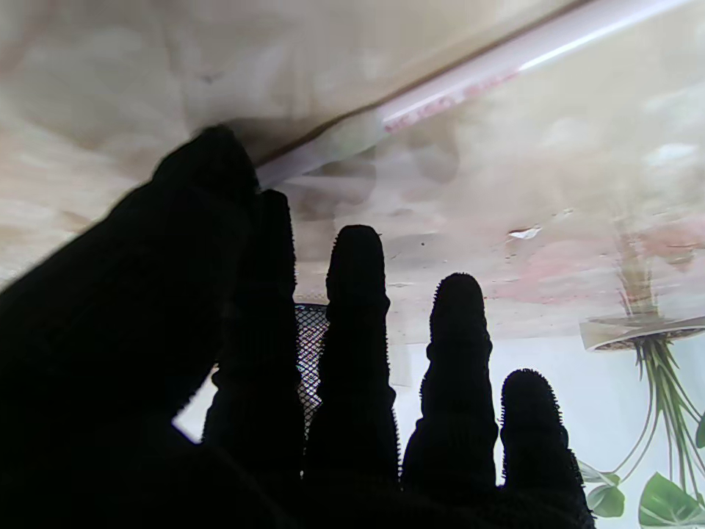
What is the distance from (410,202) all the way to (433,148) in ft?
0.104

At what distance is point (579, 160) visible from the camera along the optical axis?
0.122 meters

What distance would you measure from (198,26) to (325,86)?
0.026 metres

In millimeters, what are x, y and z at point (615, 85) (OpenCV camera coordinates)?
(58, -39, 91)

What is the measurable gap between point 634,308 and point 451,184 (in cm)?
40.1

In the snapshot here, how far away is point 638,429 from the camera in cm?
61.4

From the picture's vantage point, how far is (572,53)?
0.080 meters

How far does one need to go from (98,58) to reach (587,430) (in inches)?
28.63

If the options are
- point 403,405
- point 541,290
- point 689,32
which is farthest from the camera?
point 403,405

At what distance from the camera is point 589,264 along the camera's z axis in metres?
0.239

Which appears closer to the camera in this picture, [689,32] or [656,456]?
[689,32]

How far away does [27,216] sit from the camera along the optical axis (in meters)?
0.126

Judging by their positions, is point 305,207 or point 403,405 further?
point 403,405

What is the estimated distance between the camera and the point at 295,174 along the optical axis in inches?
4.51

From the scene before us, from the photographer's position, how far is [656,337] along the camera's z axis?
64.1cm

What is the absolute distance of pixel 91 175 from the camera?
10.6 cm

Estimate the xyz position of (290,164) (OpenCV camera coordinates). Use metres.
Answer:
(-0.017, -0.027, 0.109)

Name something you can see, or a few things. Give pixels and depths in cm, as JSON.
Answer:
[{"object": "pale makeup brush", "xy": [448, 89], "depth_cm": 8.8}]
